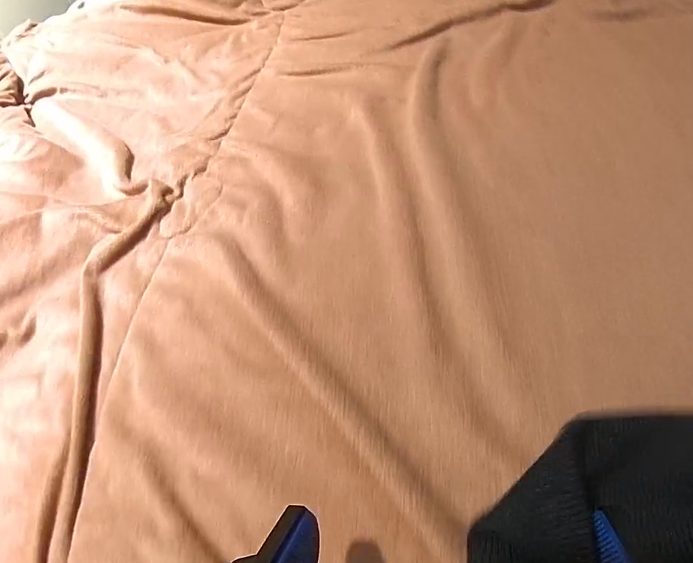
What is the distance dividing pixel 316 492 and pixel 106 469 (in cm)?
10.8

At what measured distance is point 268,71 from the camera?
0.390 m

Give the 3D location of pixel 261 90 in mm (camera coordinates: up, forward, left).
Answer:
(160, 365, 76)

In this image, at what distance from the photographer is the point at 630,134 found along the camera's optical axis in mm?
196

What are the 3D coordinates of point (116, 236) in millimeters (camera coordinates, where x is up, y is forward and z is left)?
(38, 294, 158)

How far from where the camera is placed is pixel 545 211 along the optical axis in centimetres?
17.9

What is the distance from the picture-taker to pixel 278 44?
0.432 metres

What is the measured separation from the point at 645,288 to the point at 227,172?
24.6 centimetres

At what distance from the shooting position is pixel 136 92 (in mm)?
442

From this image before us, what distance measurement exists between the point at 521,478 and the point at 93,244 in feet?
1.014

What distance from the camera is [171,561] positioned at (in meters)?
0.138

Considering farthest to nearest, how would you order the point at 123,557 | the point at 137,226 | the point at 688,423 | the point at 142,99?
1. the point at 142,99
2. the point at 137,226
3. the point at 123,557
4. the point at 688,423

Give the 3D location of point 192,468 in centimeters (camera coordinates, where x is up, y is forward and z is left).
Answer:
(-6.6, 16.1, 6.1)

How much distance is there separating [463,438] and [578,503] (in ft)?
0.134

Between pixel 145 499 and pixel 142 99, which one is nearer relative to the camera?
pixel 145 499

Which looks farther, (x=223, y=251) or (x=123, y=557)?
(x=223, y=251)

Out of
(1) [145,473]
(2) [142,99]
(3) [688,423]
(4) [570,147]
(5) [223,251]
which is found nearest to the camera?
(3) [688,423]

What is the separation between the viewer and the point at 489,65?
10.87 inches

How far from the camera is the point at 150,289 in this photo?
244 mm

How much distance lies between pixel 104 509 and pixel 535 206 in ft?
0.730

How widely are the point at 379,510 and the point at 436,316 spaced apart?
70 mm

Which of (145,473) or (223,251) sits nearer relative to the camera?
(145,473)

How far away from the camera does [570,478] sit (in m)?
0.107
